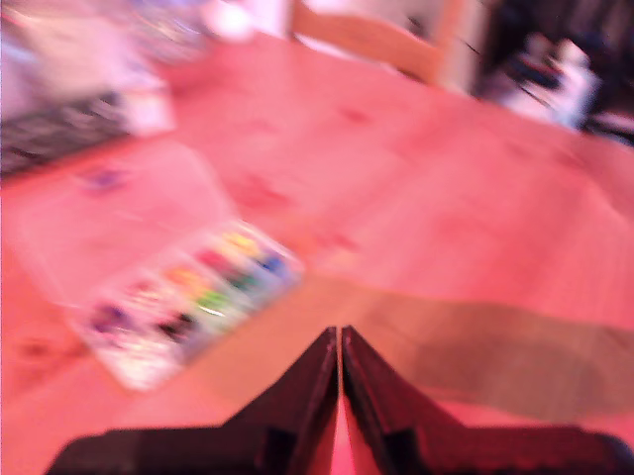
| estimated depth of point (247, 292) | 28.1 centimeters. |
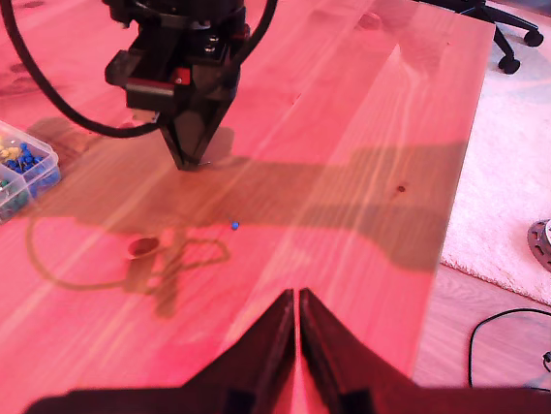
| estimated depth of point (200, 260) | 23.5 centimeters. |
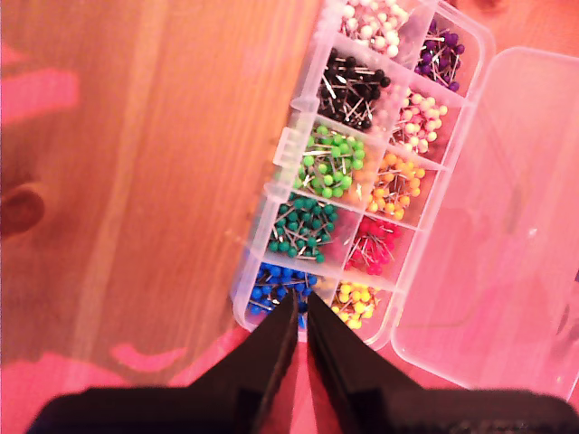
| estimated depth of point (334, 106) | 14.3 centimeters. |
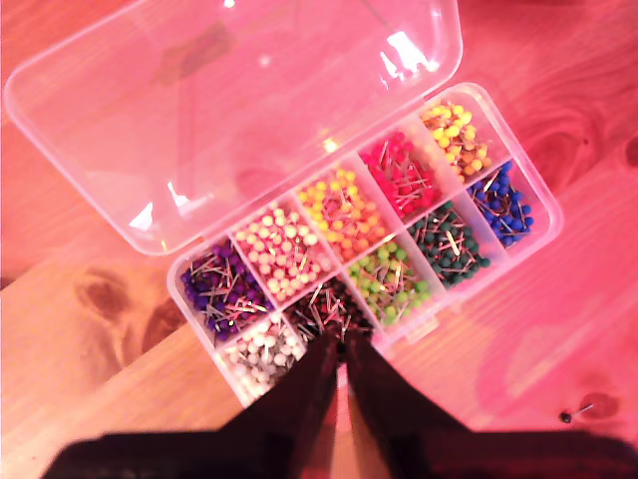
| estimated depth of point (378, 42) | 17.3 centimeters. |
